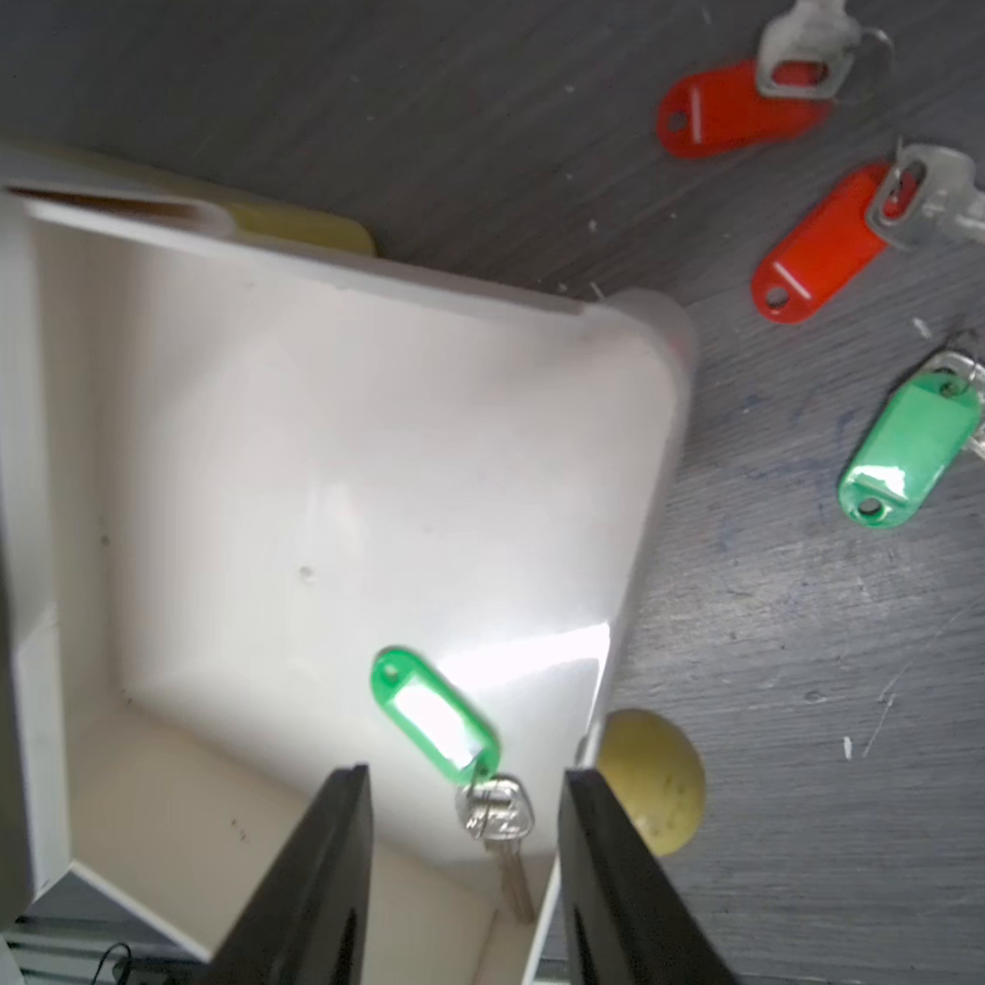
In top-left-origin pixel coordinates, would checking whether the y of the silver key at x=948, y=208 exceeds the y of the green tag at x=420, y=701 return true?
a: no
b: yes
-> a: no
A stop to keep the red tag at x=716, y=115 from being shoved away by the gripper should go on which side of the red tag at x=716, y=115, left or right, in the camera's view?
a: left
b: right
-> b: right
Of the silver key at x=948, y=208 and the red tag at x=716, y=115, how many sit further right in the photo than the red tag at x=716, y=115: none or one?
a: none
b: one
-> b: one
A vertical partition drawn in the image halfway between the green tag at x=420, y=701 and the silver key at x=948, y=208 splits the picture in two. Which part holds the silver key at x=948, y=208: left or right?
a: right
b: left
-> a: right
If a waterline drawn on the image rose steadily from its bottom edge, which of the silver key at x=948, y=208 or the green tag at x=420, y=701 would it reach last?
a: the green tag
b: the silver key
-> b: the silver key
